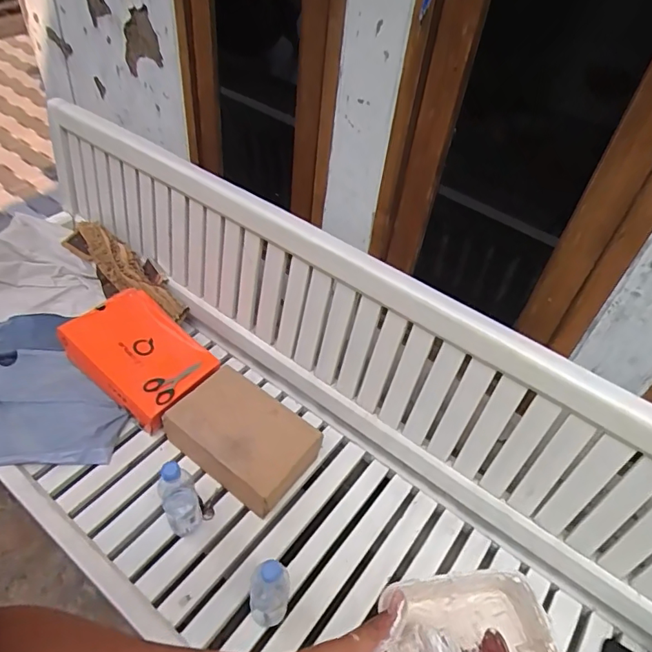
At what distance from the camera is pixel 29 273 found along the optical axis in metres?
1.49

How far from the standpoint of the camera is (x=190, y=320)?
1453 mm

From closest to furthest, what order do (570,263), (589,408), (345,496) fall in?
(589,408) < (570,263) < (345,496)

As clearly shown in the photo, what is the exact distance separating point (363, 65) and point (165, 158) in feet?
1.78

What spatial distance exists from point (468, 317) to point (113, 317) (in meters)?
0.89

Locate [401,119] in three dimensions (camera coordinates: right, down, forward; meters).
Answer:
(0.153, -0.420, 1.017)

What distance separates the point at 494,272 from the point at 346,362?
48.1 centimetres

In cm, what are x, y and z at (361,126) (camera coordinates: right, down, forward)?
(7.6, -42.8, 107.6)

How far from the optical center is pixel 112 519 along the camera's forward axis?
3.588 feet

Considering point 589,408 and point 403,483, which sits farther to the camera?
point 403,483

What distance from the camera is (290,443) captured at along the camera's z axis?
113.4 cm

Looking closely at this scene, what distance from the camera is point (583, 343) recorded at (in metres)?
0.98

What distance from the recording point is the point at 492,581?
0.37 m

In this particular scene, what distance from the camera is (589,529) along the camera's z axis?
0.95 metres

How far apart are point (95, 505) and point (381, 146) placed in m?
1.01

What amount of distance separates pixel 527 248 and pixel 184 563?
107.4 centimetres

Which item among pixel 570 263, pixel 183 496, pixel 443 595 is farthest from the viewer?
pixel 183 496

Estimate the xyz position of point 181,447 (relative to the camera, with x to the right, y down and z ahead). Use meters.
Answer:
(-0.348, 0.291, 1.203)

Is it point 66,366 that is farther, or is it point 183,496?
point 66,366

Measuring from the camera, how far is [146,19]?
4.429 ft

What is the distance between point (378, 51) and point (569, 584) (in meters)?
1.14

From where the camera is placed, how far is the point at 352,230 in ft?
3.98
